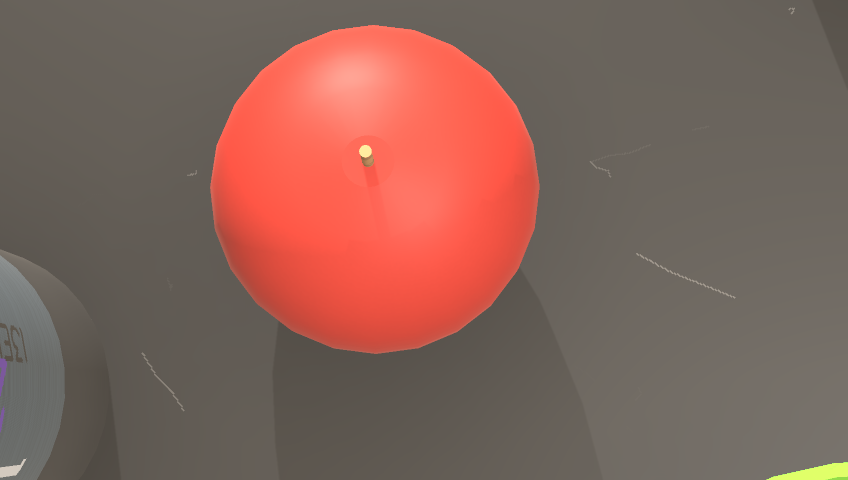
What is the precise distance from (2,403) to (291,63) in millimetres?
94

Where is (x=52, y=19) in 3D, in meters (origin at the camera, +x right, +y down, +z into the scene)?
(-0.100, -0.059, 0.341)

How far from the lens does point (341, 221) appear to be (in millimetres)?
263

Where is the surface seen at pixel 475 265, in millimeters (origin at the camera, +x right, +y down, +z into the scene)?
(11, 5, 273)

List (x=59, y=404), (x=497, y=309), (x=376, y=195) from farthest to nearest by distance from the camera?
(x=497, y=309)
(x=59, y=404)
(x=376, y=195)

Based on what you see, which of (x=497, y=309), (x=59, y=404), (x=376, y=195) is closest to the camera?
(x=376, y=195)

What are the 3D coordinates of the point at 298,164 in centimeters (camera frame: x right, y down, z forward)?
(-2.6, -1.6, 26.5)

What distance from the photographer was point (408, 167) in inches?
10.38

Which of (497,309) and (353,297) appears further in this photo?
(497,309)

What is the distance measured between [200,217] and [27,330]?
0.245 ft

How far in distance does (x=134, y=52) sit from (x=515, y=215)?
0.12 metres

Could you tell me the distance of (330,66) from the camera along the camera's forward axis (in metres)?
0.27

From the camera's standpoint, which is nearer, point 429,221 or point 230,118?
point 429,221

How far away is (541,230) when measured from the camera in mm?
332

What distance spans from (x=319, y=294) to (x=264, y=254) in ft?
0.05

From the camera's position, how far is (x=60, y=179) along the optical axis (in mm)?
335

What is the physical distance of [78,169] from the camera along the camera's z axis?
13.20 inches

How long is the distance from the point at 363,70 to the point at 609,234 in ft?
0.31

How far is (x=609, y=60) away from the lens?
13.31 inches

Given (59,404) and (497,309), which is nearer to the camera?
(59,404)

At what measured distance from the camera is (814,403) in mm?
326

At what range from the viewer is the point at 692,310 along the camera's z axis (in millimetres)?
329

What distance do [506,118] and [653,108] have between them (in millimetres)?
71
